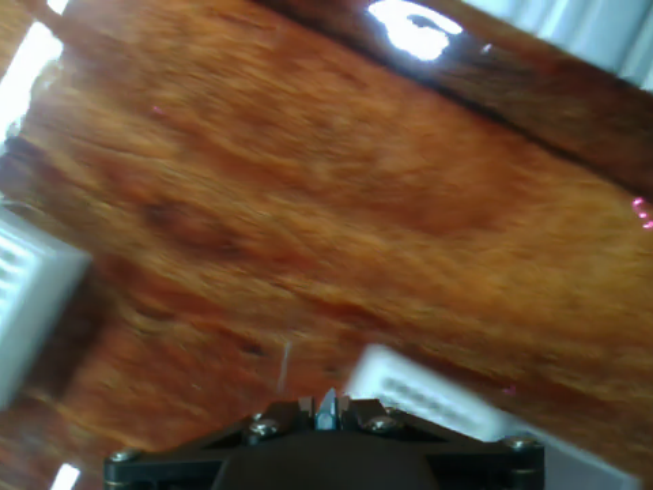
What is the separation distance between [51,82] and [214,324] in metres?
0.199

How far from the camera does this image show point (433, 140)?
1.362ft

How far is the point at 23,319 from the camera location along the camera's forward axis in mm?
381

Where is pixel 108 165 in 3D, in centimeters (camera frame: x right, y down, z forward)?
(-14.9, -5.4, 42.1)

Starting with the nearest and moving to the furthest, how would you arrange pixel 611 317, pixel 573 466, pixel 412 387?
pixel 412 387, pixel 573 466, pixel 611 317

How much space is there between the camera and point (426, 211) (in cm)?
41.5

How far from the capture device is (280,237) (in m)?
0.418

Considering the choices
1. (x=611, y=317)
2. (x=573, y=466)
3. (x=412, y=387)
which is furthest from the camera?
(x=611, y=317)

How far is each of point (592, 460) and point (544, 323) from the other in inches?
3.48

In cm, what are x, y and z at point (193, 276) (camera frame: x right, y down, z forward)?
(-9.0, 2.2, 41.9)

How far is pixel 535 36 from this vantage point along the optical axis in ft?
1.359

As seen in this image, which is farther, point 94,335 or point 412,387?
point 94,335

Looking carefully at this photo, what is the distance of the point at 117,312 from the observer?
0.420 m

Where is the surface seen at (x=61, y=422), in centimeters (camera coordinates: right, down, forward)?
(-17.8, 12.0, 42.0)

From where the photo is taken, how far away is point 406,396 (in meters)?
0.357

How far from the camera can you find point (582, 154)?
412 millimetres

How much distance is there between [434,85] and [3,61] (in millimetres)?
295

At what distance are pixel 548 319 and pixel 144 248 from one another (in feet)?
0.908

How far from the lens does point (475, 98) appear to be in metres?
0.415

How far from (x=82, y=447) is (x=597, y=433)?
34.5cm

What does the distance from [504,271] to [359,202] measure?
0.108 meters

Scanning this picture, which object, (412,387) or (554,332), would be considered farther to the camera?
(554,332)
